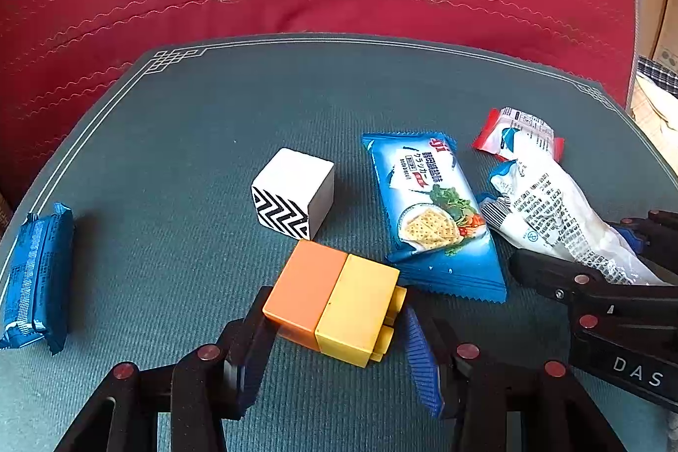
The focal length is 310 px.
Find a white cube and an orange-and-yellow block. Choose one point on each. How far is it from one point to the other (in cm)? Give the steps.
White cube: at (293, 190), depth ≈ 13.5 cm
Orange-and-yellow block: at (334, 302), depth ≈ 9.8 cm
Difference across the image ≈ 4.4 cm
Depth difference = 13.5 − 9.8 = 3.7 cm
Distance = √(difference across the image² + depth difference²) = √(4.4² + 3.7²) = 5.7 cm
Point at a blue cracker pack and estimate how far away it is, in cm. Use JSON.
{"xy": [444, 249], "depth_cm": 12.8}
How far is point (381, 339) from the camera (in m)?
0.099
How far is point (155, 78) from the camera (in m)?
0.283
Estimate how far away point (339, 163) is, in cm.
19.3
